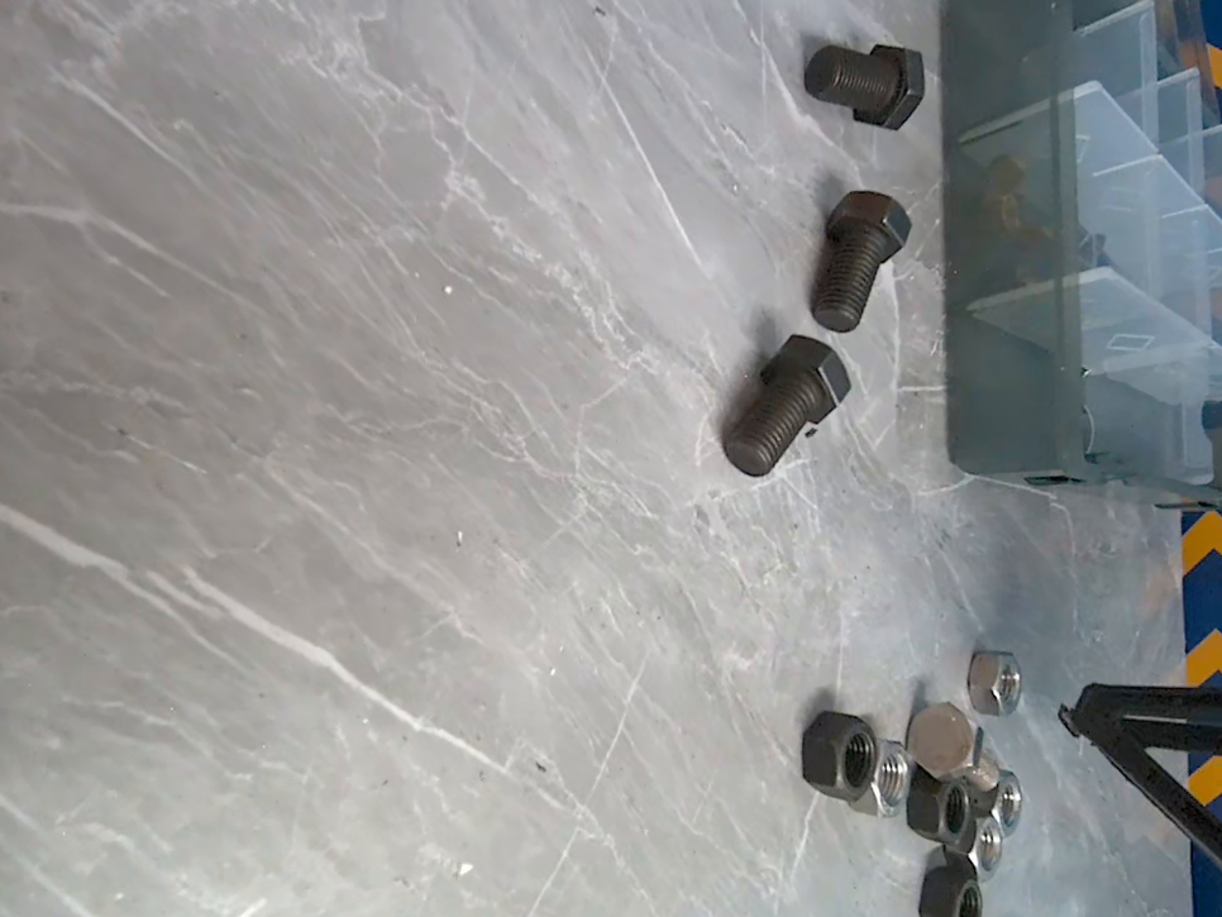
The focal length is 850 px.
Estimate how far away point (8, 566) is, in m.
0.14
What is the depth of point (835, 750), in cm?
27.0
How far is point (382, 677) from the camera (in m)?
0.18
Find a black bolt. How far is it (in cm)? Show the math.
Pixel: (806, 380)
Opposite edges: (733, 463), (832, 349)
Size in the image = sqrt((832 - 733)**2 + (463 - 349)**2) = 151 px
Actual size ~ 4.3 cm
Distance from the camera = focal length * actual size / size in the image = 850 * 4.3 / 151 = 24.2 cm
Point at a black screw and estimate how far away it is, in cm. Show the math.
Pixel: (882, 85)
Opposite edges: (806, 66), (922, 94)
Size in the image = sqrt((922 - 806)**2 + (94 - 66)**2) = 119 px
Actual size ~ 4.3 cm
Distance from the camera = focal length * actual size / size in the image = 850 * 4.3 / 119 = 30.7 cm
